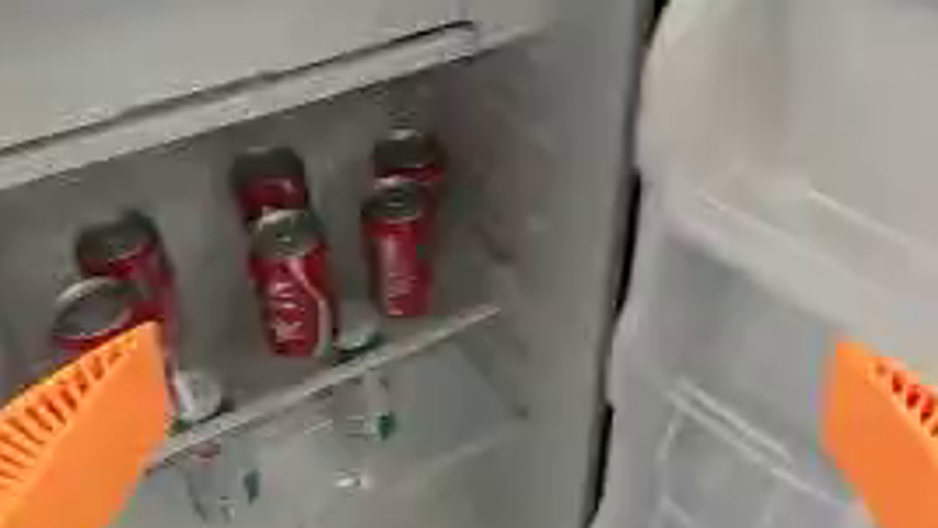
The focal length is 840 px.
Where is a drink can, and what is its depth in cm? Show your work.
Location: (397, 211)
Edges: (397, 180), (397, 316)
Size in pixels = 316 - 180 = 136 px
Actual size ≈ 10.8 cm
Depth = focal length * actual size / size in pixels = 840 * 10.8 / 136 = 66.7 cm
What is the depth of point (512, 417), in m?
0.794
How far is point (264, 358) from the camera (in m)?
0.682
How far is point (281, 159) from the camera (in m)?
0.665
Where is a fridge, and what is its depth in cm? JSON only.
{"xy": [771, 89], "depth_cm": 41.0}
